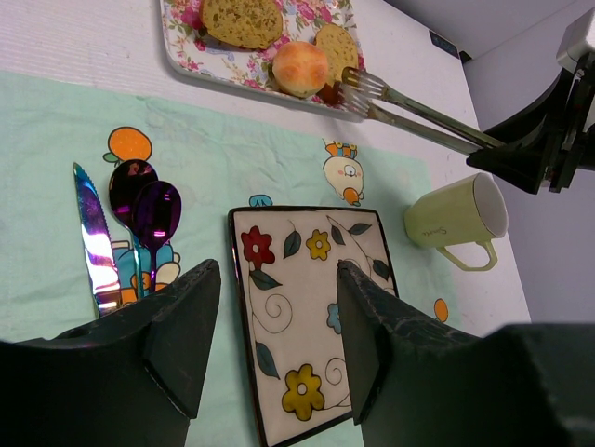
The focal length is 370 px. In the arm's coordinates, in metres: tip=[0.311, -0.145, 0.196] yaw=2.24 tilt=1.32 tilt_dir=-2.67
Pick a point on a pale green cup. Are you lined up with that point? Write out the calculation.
Pale green cup: pixel (463, 211)
Going straight down, the gripper lands at: (144, 314)
Offset right in the picture ≈ 0.317 m
Offset up in the picture ≈ 0.137 m
Picture right, in the arm's axes = (cos(yaw), sin(yaw)) = (cos(2.24), sin(2.24)) = (-0.620, 0.784)
Picture up, in the arm's axes = (-sin(yaw), cos(yaw)) = (-0.784, -0.620)
Move = offset right × picture right + offset up × picture up = 0.317 × (-0.620, 0.784) + 0.137 × (-0.784, -0.620) = (-0.304, 0.164) m
New position = tip + move = (0.311, -0.145) + (-0.304, 0.164) = (0.007, 0.019) m
Distance to move = √((-0.304)² + 0.164²) = 0.345 m
Lined up (within 0.02 m)? 0.345 ≥ 0.02, so no
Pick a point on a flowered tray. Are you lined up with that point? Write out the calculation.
Flowered tray: pixel (197, 55)
Going straight down, the gripper lands at: (144, 314)
Offset right in the picture ≈ 0.009 m
Offset up in the picture ≈ 0.256 m
Picture right, in the arm's axes = (cos(yaw), sin(yaw)) = (cos(2.24), sin(2.24)) = (-0.620, 0.784)
Picture up, in the arm's axes = (-sin(yaw), cos(yaw)) = (-0.784, -0.620)
Move = offset right × picture right + offset up × picture up = 0.009 × (-0.620, 0.784) + 0.256 × (-0.784, -0.620) = (-0.206, -0.152) m
New position = tip + move = (0.311, -0.145) + (-0.206, -0.152) = (0.105, -0.297) m
Distance to move = √((-0.206)² + (-0.152)²) = 0.256 m
Lined up (within 0.02 m)? 0.256 ≥ 0.02, so no
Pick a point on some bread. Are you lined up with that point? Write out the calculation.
Bread: pixel (246, 23)
Going straight down, the gripper lands at: (144, 314)
Offset right in the picture ≈ 0.046 m
Offset up in the picture ≈ 0.300 m
Picture right, in the arm's axes = (cos(yaw), sin(yaw)) = (cos(2.24), sin(2.24)) = (-0.620, 0.784)
Picture up, in the arm's axes = (-sin(yaw), cos(yaw)) = (-0.784, -0.620)
Move = offset right × picture right + offset up × picture up = 0.046 × (-0.620, 0.784) + 0.300 × (-0.784, -0.620) = (-0.264, -0.150) m
New position = tip + move = (0.311, -0.145) + (-0.264, -0.150) = (0.047, -0.295) m
Distance to move = √((-0.264)² + (-0.150)²) = 0.304 m
Lined up (within 0.02 m)? 0.304 ≥ 0.02, so no
